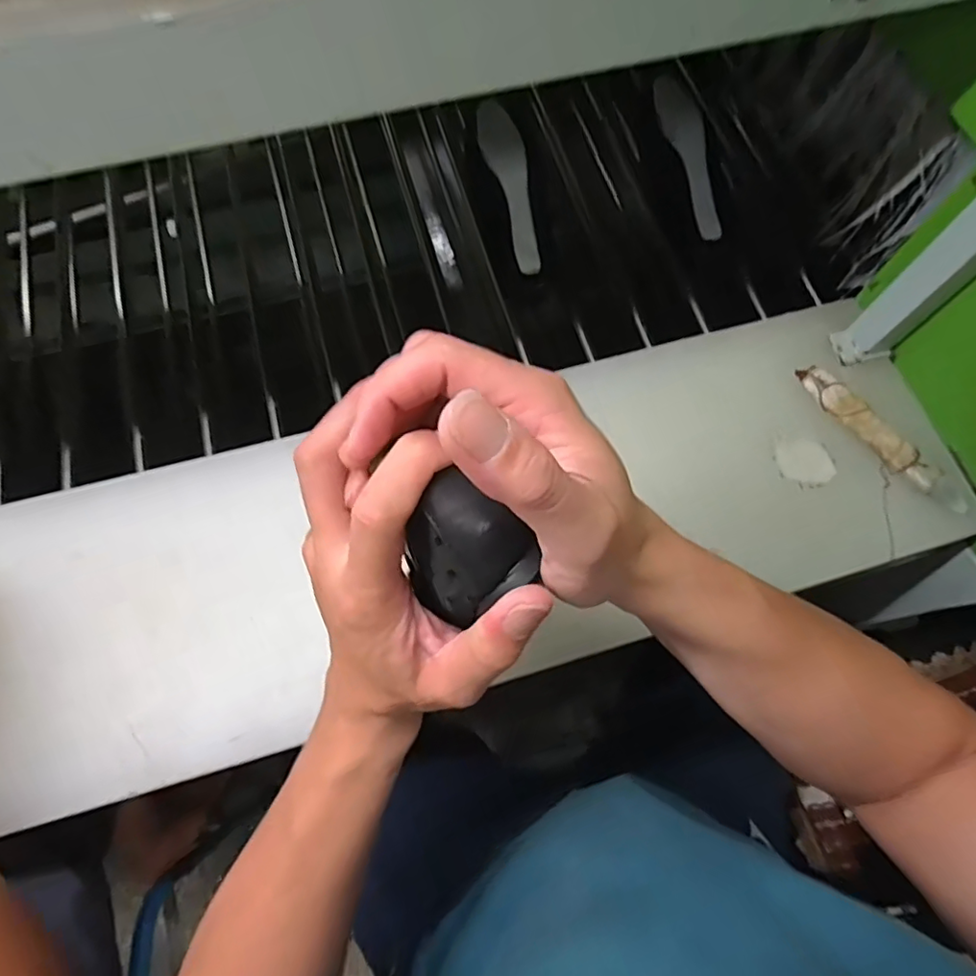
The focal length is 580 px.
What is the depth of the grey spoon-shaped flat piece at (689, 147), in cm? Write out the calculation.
Edges: (665, 75), (720, 238)
Physical span ≈ 18.2 cm
Apparent span = sqrt((720 - 665)^2 + (238 - 75)^2) = 172 px
Depth = focal length * physical span / apparent span = 580 * 18.2 / 172 = 61.4 cm
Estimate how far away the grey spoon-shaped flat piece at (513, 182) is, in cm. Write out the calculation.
Edges: (485, 100), (539, 272)
Physical span ≈ 18.6 cm
Apparent span = sqrt((539 - 485)^2 + (272 - 100)^2) = 180 px
Depth = focal length * physical span / apparent span = 580 * 18.6 / 180 = 59.9 cm
